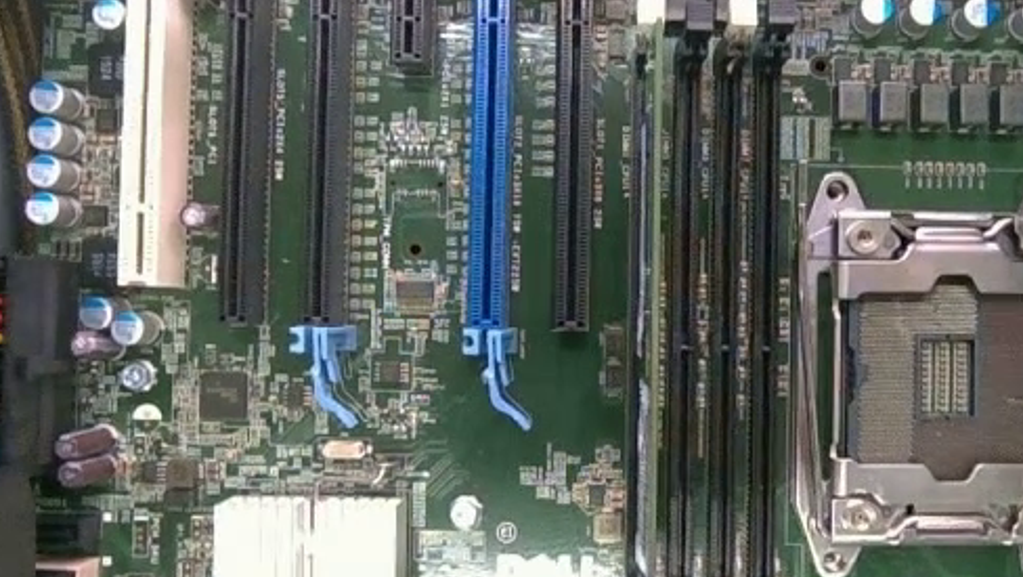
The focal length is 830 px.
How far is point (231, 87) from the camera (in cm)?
20.4
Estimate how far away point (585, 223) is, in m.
0.210
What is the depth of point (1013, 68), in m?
0.215
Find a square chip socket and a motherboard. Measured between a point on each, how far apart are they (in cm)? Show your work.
Square chip socket: pixel (950, 418), depth ≈ 21.0 cm
Motherboard: pixel (569, 210), depth ≈ 20.9 cm
Difference in the image plane ≈ 11.1 cm
Depth difference = 21.0 − 20.9 = 0.1 cm
Distance = √(difference in the image plane² + depth difference²) = √(11.1² + 0.1²) = 11.1 cm
